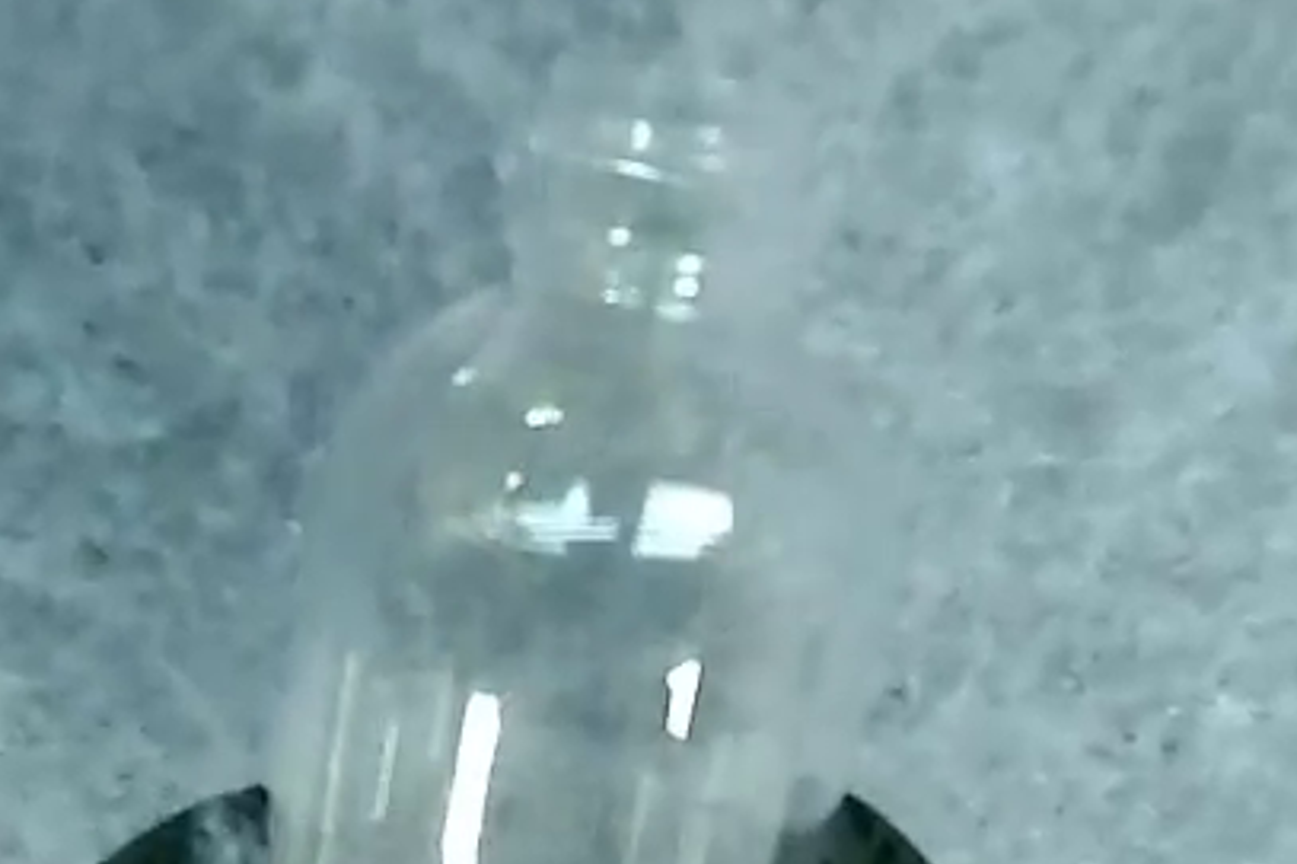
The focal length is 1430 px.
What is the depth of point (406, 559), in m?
0.12
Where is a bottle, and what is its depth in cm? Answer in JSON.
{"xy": [587, 645], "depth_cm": 11.9}
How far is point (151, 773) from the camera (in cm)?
13.5
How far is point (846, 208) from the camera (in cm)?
11.4
